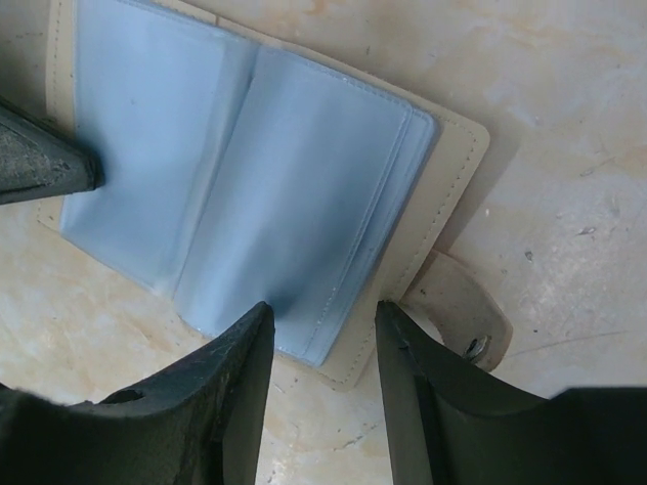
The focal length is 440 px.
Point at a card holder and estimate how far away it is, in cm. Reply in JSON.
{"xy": [263, 153], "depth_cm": 14.6}
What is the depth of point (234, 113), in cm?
14.7
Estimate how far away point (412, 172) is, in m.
0.137
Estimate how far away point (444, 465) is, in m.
0.062
